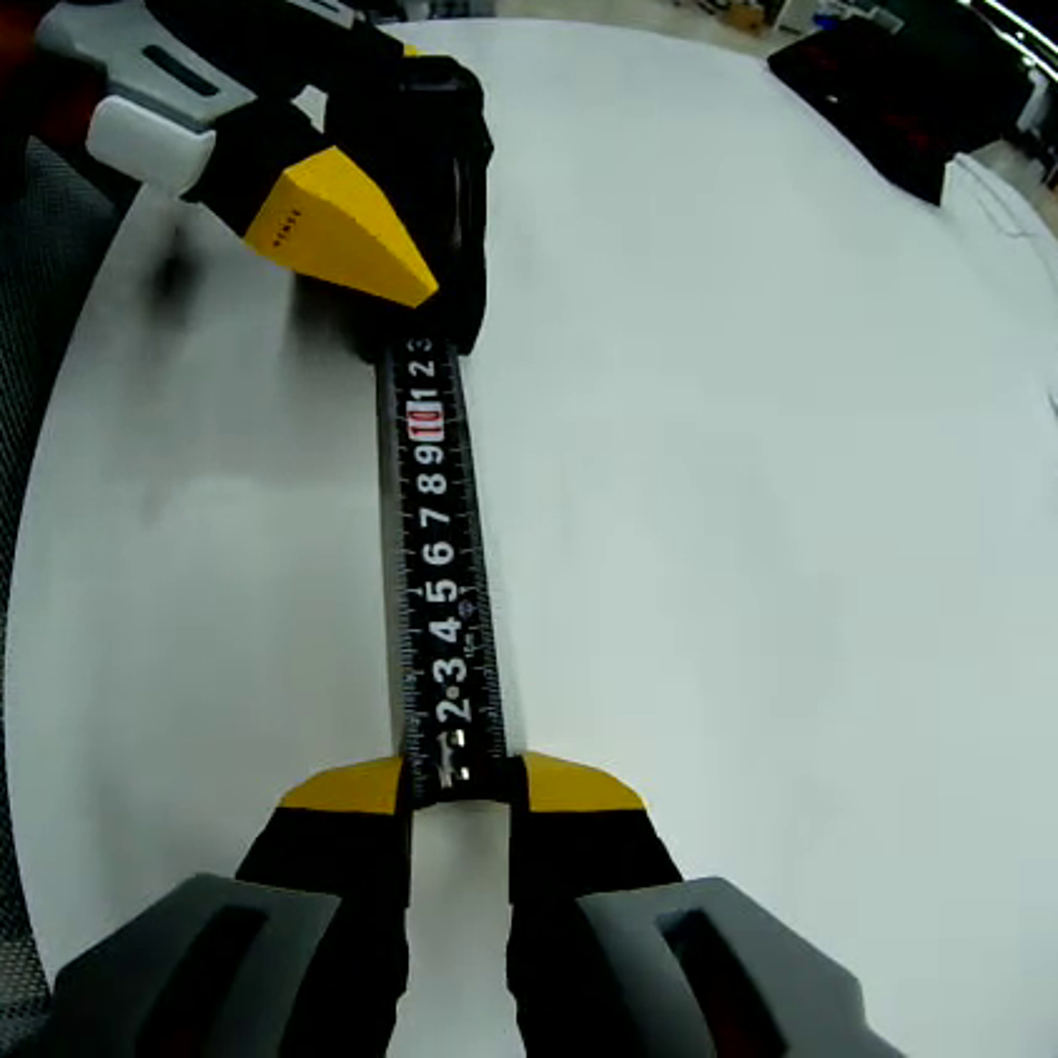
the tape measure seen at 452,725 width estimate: 2.2 centimeters.
